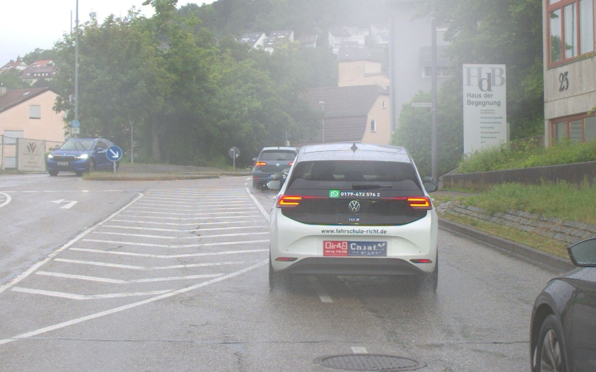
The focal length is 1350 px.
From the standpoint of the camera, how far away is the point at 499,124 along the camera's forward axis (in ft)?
133

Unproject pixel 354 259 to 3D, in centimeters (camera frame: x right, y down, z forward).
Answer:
(55, 71, 1318)

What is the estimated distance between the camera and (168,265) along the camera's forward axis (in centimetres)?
1668

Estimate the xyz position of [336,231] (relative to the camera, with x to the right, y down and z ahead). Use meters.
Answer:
(0.37, 0.44, 13.19)

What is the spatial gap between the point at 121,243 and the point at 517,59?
2645cm

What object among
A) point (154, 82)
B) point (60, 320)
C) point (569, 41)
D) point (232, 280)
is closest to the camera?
point (60, 320)

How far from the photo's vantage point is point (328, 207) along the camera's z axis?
13393mm

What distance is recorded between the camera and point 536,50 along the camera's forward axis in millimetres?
43578

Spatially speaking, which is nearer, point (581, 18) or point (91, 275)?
point (91, 275)

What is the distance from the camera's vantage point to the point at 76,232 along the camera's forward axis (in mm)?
22677

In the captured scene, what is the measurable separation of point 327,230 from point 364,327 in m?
1.01

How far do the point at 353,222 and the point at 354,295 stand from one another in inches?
30.5

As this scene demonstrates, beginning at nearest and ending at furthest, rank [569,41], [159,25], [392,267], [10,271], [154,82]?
[392,267] < [10,271] < [569,41] < [154,82] < [159,25]

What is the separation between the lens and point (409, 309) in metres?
13.0

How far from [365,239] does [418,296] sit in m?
0.89

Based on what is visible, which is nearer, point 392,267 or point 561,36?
point 392,267

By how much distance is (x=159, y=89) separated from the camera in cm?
6935

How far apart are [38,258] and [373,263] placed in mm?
6061

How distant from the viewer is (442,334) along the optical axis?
11271 mm

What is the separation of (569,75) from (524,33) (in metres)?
4.19

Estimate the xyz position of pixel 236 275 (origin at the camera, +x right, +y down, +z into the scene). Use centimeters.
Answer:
(-71, 103, 1571)

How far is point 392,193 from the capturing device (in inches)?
522

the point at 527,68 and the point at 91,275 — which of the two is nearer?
the point at 91,275
